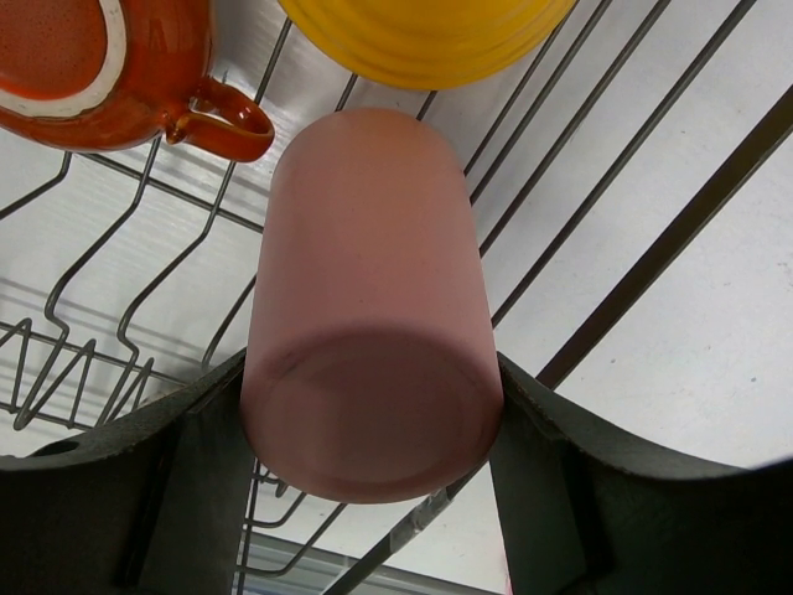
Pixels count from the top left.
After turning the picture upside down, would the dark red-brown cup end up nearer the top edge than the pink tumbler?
no
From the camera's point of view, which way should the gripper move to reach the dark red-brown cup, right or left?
left
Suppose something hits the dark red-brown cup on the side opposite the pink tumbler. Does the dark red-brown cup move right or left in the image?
right
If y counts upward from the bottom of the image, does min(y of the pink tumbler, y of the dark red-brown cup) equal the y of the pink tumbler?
yes
